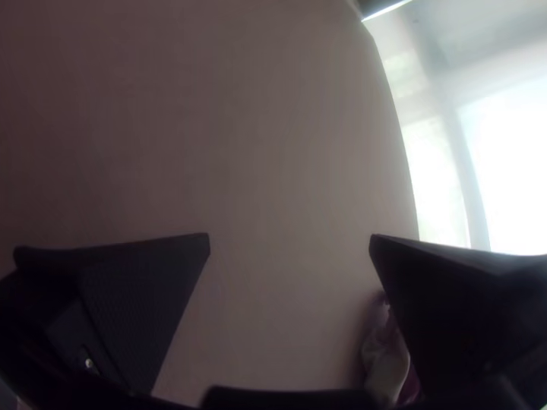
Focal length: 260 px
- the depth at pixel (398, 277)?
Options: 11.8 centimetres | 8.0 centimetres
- 8.0 centimetres
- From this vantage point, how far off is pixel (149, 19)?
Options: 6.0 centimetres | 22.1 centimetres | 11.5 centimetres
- 11.5 centimetres
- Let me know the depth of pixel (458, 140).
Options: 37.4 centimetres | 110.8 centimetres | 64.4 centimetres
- 64.4 centimetres
